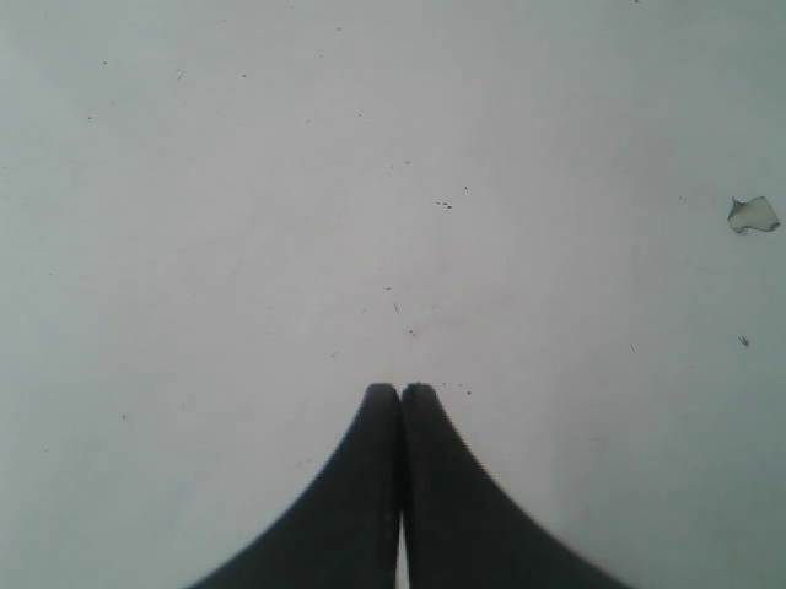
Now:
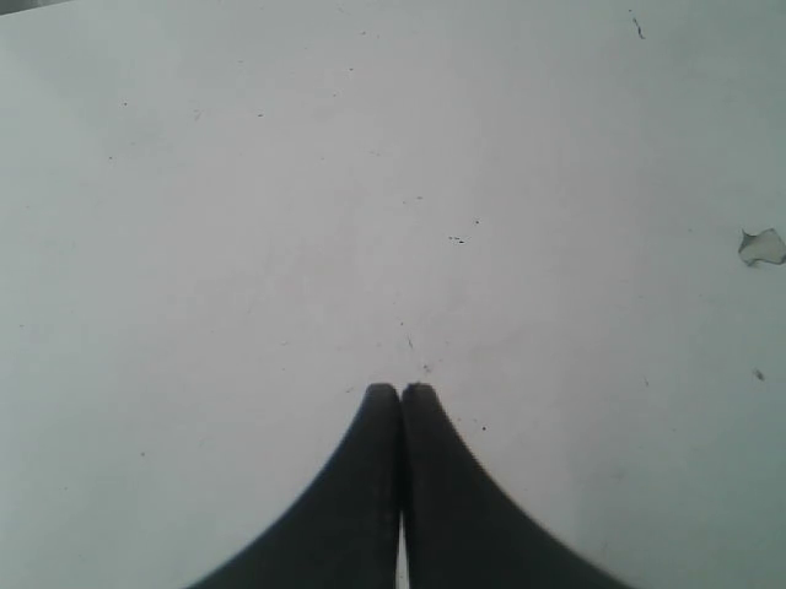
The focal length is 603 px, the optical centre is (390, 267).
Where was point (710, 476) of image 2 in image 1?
[693, 441]
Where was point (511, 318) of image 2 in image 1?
[498, 284]
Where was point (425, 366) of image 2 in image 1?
[411, 330]
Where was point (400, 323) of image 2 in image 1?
[386, 288]
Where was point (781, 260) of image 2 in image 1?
[770, 228]
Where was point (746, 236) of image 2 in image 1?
[735, 203]
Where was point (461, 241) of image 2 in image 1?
[449, 206]
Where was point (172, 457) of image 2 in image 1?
[152, 420]
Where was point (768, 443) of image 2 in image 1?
[751, 409]
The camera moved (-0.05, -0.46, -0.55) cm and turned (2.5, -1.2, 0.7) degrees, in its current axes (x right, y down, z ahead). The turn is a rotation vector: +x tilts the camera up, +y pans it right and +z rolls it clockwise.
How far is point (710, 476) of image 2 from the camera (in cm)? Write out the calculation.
Match in image 1: (693, 441)
Lens distortion: small
Corrected for the turn = (693, 441) rotated by (-2.5, 1.2, -0.7) degrees = (716, 468)
Parallax in y = 468 - 476 = -8 px, too small to triangulate
Estimated depth ~ 23.2 cm
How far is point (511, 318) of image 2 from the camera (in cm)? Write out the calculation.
Match in image 1: (498, 284)
Lens distortion: small
Corrected for the turn = (498, 284) rotated by (-2.5, 1.2, -0.7) degrees = (512, 309)
Parallax in y = 309 - 318 = -9 px, too small to triangulate
Estimated depth ~ 28.8 cm
